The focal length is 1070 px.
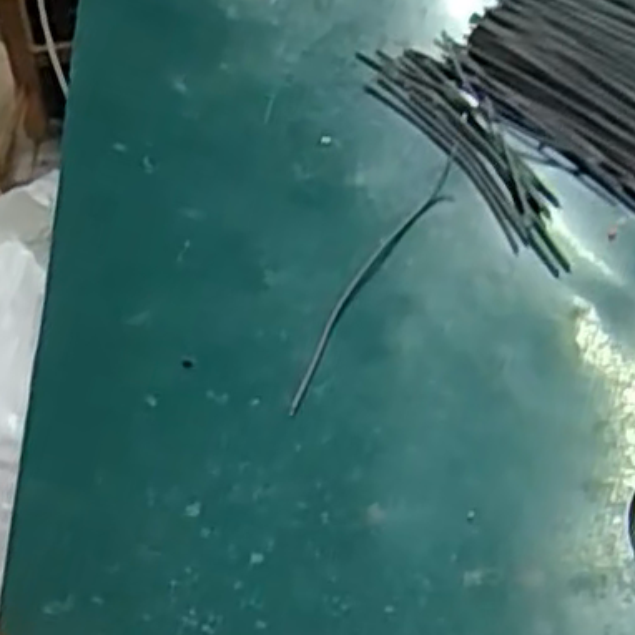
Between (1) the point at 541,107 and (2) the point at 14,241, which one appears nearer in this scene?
(1) the point at 541,107

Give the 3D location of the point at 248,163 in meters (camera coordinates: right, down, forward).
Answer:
(-0.023, -0.051, 0.368)

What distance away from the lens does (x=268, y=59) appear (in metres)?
0.425

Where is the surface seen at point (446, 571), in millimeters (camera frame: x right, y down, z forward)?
(28, 56, 232)

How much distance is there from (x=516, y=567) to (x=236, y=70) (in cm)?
25.4

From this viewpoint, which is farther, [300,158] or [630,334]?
[300,158]

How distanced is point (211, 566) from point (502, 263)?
0.412 ft

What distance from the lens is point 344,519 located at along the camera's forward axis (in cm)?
24.8

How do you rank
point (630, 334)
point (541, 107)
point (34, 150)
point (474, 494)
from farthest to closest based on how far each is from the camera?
point (34, 150) → point (541, 107) → point (630, 334) → point (474, 494)

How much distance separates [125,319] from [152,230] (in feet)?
0.151

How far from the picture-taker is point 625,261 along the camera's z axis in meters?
0.305

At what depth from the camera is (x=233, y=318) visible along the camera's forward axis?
310mm

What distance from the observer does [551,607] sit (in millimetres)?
222

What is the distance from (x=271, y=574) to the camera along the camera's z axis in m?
0.240

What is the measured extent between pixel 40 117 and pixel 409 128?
1.679m

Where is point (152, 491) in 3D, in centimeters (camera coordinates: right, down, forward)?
(-4.1, 4.3, 26.4)

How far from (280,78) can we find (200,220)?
0.299ft

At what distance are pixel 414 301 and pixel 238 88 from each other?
0.474ft

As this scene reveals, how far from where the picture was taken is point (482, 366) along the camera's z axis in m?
0.281

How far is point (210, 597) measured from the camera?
237 millimetres

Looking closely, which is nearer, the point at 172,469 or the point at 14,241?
the point at 172,469

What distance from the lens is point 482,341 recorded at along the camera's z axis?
28.8 centimetres

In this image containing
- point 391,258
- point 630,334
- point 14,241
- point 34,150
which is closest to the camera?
point 630,334
